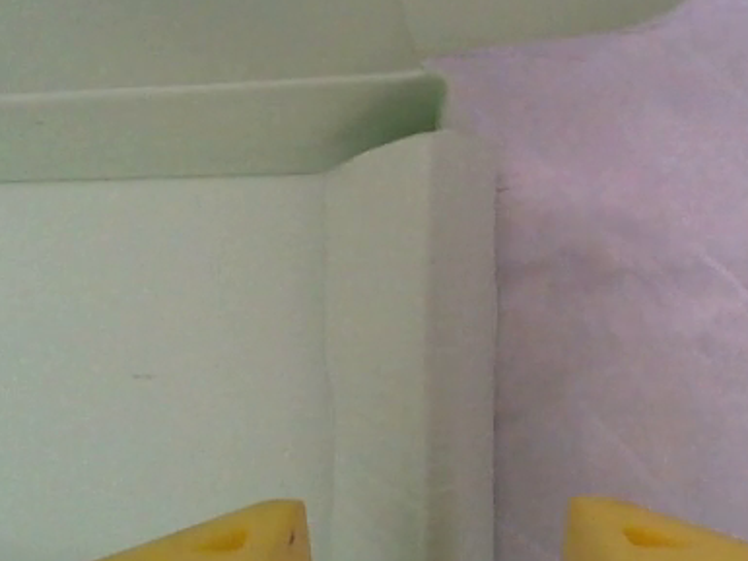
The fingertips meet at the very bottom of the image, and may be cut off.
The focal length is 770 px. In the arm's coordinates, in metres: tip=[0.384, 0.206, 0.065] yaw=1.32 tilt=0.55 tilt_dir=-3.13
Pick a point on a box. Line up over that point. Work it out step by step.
Box: at (152, 210)
Where the gripper would land: (447, 513)
Offset right in the image ≈ -0.065 m
Offset up in the image ≈ 0.048 m
Image right, in the arm's axes = (cos(yaw), sin(yaw)) = (cos(1.32), sin(1.32)) = (0.248, 0.969)
Image up, in the arm's axes = (-sin(yaw), cos(yaw)) = (-0.969, 0.248)
Move = offset right × image right + offset up × image up = -0.065 × (0.248, 0.969) + 0.048 × (-0.969, 0.248) = (-0.063, -0.051) m
Target = tip + move = (0.384, 0.206) + (-0.063, -0.051) = (0.321, 0.155) m
Distance to move = √((-0.063)² + (-0.051)²) = 0.081 m
Already lined up (within 0.02 m)? 0.081 ≥ 0.02, so no
